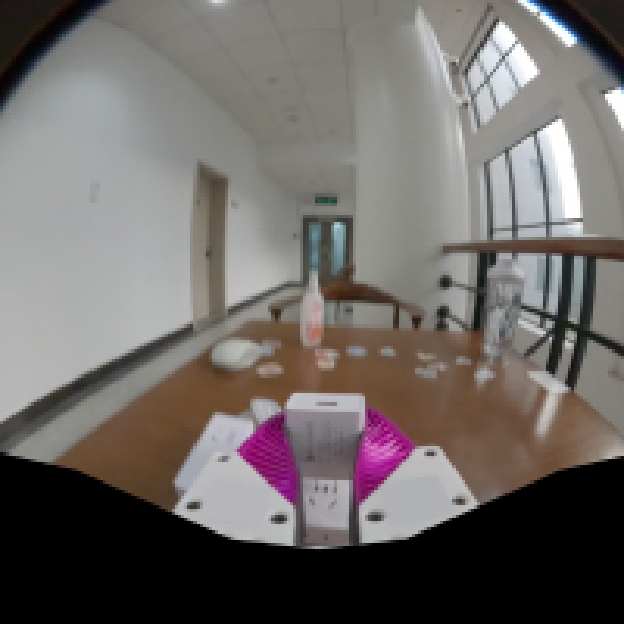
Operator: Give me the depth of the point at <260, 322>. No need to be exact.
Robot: 74cm
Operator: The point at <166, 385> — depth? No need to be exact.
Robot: 36cm
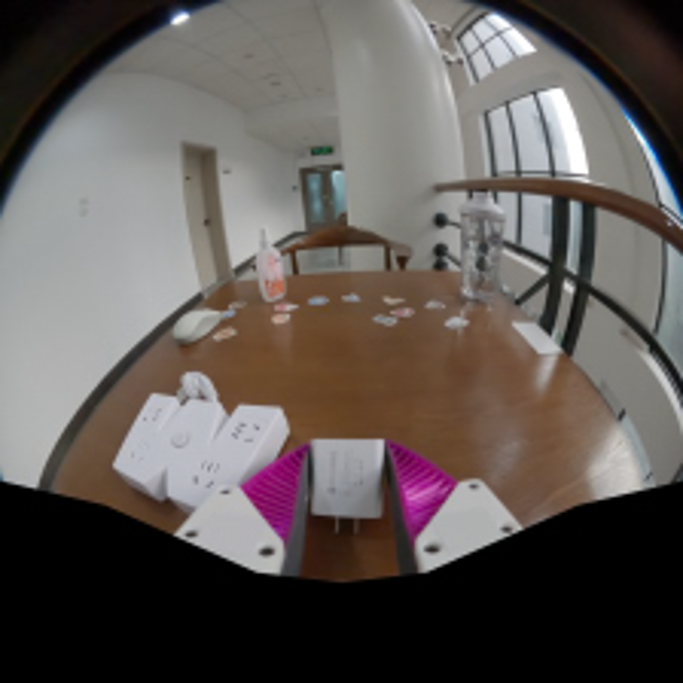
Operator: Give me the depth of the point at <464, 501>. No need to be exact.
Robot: 8cm
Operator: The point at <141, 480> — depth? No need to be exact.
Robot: 14cm
